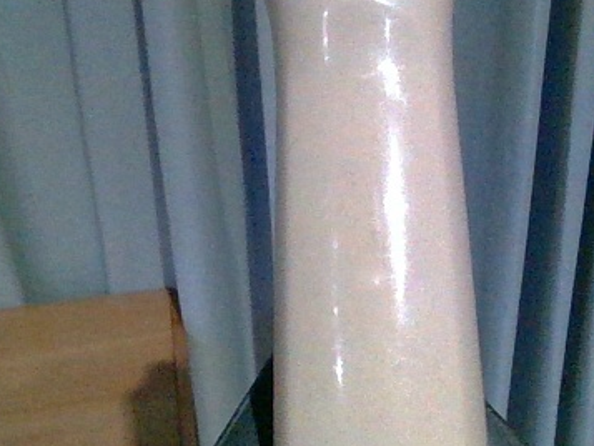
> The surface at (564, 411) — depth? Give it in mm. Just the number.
904
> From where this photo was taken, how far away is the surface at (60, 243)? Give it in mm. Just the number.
712
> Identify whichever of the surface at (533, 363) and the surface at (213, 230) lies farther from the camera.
surface at (533, 363)
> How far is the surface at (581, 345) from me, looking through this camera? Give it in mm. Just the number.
846
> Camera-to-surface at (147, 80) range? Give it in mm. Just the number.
658
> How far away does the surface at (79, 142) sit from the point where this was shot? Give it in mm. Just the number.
673
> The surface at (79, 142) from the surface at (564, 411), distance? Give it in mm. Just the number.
719
